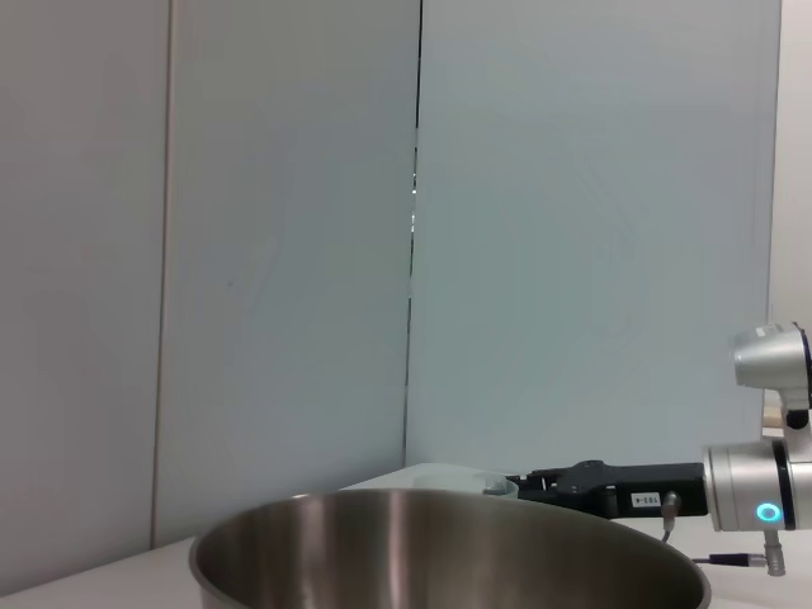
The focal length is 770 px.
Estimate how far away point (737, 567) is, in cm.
59.7
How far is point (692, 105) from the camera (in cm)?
77.4
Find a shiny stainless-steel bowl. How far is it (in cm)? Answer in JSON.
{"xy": [444, 552], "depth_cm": 42.8}
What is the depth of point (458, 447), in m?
0.915
